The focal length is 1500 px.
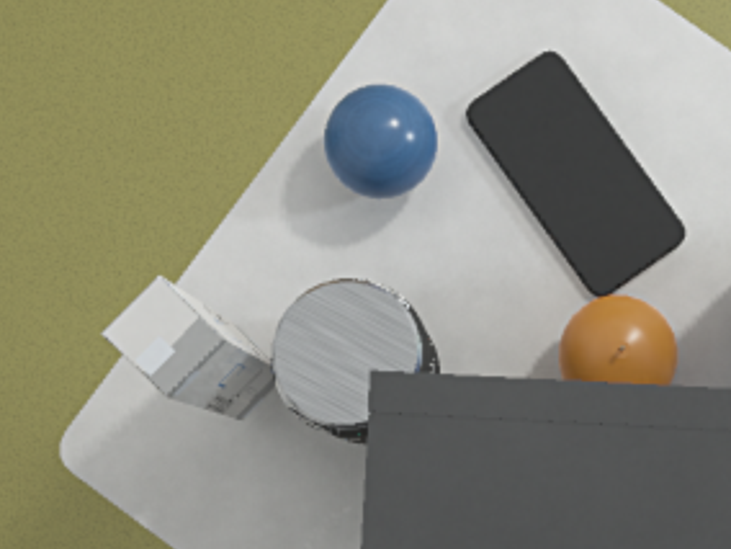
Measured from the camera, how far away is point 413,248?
911 millimetres

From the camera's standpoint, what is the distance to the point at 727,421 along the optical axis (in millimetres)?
551

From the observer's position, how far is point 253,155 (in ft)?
5.228

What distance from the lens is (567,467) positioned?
0.555 meters

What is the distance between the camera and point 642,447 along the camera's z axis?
0.553m
